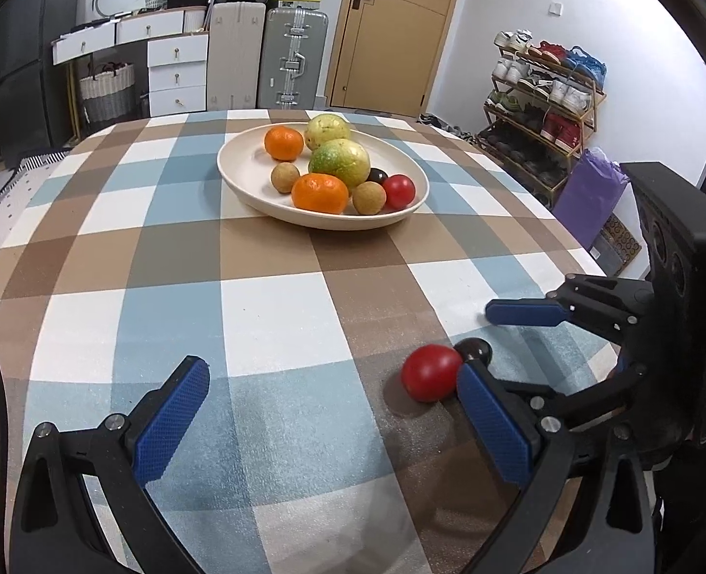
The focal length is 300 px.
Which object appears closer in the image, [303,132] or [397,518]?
[397,518]

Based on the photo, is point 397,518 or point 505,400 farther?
point 397,518

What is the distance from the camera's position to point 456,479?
13.6 centimetres

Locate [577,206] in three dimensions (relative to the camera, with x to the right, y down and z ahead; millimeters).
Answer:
(1229, -415, 1224)

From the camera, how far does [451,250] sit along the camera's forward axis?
0.280 meters

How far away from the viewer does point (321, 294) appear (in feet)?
0.678

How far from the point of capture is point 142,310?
16.0 cm

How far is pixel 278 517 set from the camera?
0.107m

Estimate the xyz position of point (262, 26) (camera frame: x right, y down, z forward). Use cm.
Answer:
(-51.6, -157.3, 121.1)

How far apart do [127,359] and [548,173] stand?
195.5cm

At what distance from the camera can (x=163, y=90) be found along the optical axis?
51.69 inches

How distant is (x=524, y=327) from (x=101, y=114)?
2.370 metres

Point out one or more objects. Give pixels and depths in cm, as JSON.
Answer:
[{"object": "tabletop", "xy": [253, 308], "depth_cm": 18.6}]

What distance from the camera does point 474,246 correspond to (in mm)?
296

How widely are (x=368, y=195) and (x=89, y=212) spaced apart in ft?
0.930

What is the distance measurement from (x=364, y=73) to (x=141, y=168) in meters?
2.484

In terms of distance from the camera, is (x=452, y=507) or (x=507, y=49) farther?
(x=507, y=49)

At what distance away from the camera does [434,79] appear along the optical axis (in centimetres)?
225.0
